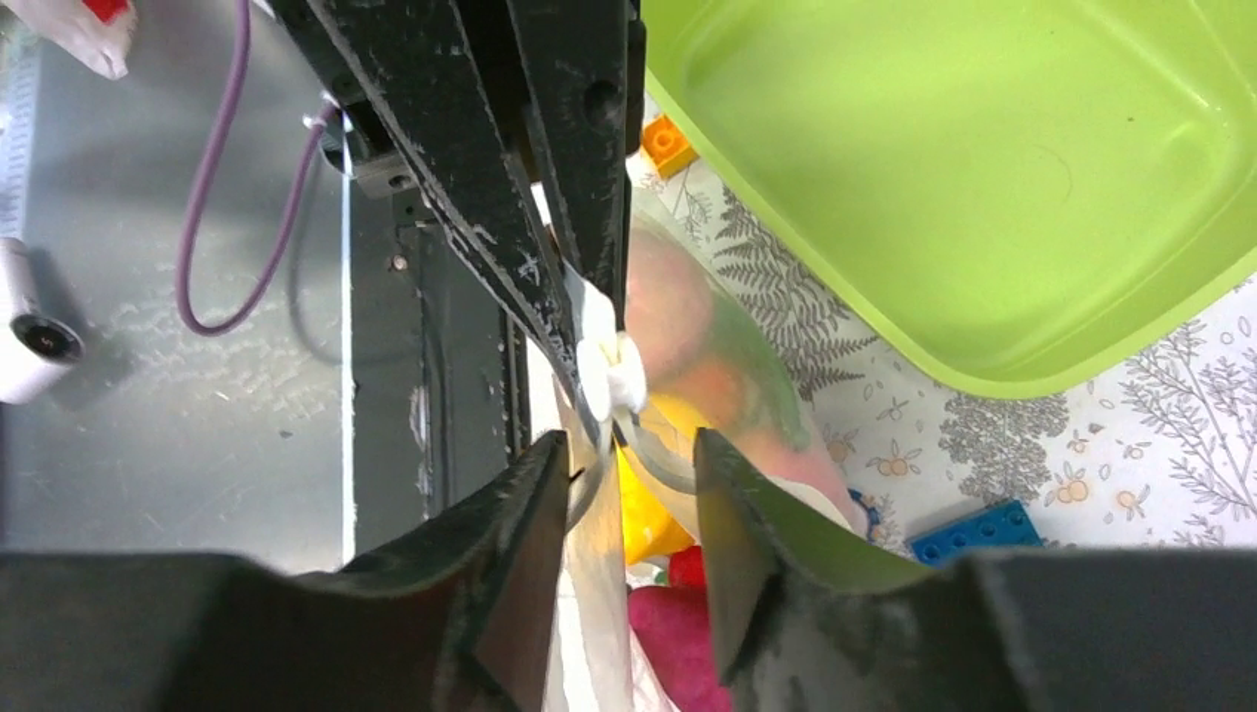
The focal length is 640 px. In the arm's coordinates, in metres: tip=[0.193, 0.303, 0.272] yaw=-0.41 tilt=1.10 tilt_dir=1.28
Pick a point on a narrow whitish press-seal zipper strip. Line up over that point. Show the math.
Narrow whitish press-seal zipper strip: at (608, 364)
Where the gripper would land: (632, 442)
Offset right in the picture ≈ -0.003 m
Offset up in the picture ≈ 0.016 m
Picture right, in the arm's axes = (cos(yaw), sin(yaw)) = (cos(-0.41), sin(-0.41)) = (0.917, -0.399)
Picture up, in the arm's axes = (-sin(yaw), cos(yaw)) = (0.399, 0.917)
Move = offset right · picture right + offset up · picture up = -0.003 · (0.917, -0.399) + 0.016 · (0.399, 0.917) = (0.004, 0.016) m
Goal = tip + move = (0.193, 0.303) + (0.004, 0.016) = (0.197, 0.319) m
Length of the move = √(0.004² + 0.016²) = 0.016 m
Lined up before moving (within 0.02 m)? 0.016 < 0.02, so yes
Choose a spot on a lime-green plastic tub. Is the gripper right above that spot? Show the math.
Lime-green plastic tub: at (949, 193)
Where the gripper would land: (632, 442)
Offset right in the picture ≈ 0.144 m
Offset up in the picture ≈ 0.175 m
Picture right, in the arm's axes = (cos(yaw), sin(yaw)) = (cos(-0.41), sin(-0.41)) = (0.917, -0.399)
Picture up, in the arm's axes = (-sin(yaw), cos(yaw)) = (0.399, 0.917)
Move = offset right · picture right + offset up · picture up = 0.144 · (0.917, -0.399) + 0.175 · (0.399, 0.917) = (0.202, 0.103) m
Goal = tip + move = (0.193, 0.303) + (0.202, 0.103) = (0.395, 0.406) m
Length of the move = √(0.202² + 0.103²) = 0.227 m
Lined up (within 0.02 m)? 0.227 ≥ 0.02, so no
